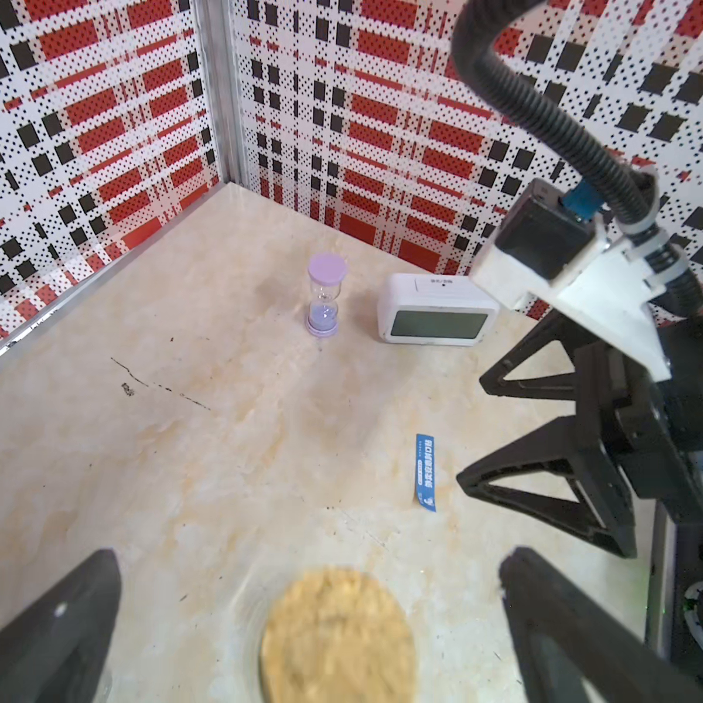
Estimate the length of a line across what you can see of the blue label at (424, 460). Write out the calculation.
Real size ≈ 7.3 cm
Edge pixels: (424, 435), (425, 507)
Apparent size = sqrt((425 - 424)^2 + (507 - 435)^2) = 72 px
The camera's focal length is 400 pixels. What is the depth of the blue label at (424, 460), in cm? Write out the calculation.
Distance from the camera = focal length * real size / apparent size = 400 * 7.3 / 72 = 40.6 cm
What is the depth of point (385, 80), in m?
0.504
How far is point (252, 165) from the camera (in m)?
0.720
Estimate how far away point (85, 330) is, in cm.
50.8
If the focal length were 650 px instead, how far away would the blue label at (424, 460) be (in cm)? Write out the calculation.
Distance from the camera = focal length * real size / apparent size = 650 * 7.3 / 72 = 65.9 cm
